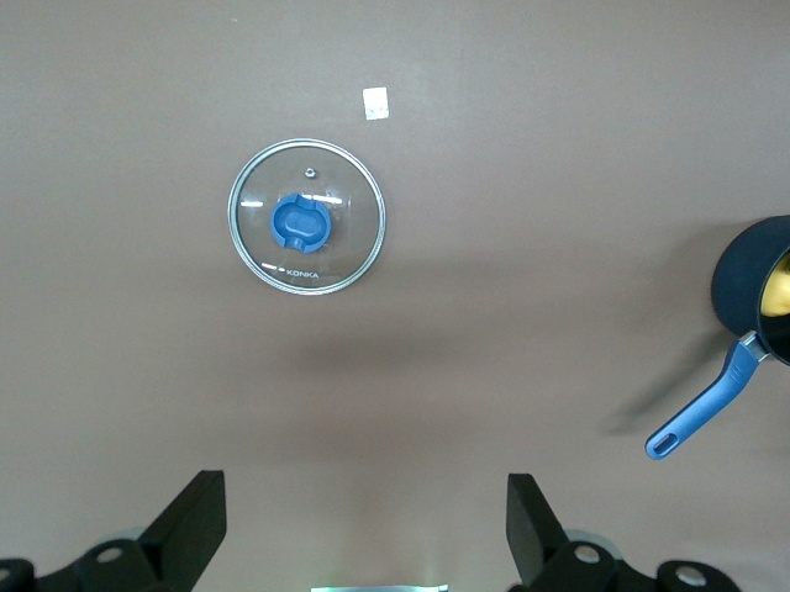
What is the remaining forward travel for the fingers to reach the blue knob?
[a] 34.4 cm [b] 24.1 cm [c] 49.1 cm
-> a
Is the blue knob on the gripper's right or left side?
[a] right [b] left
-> b
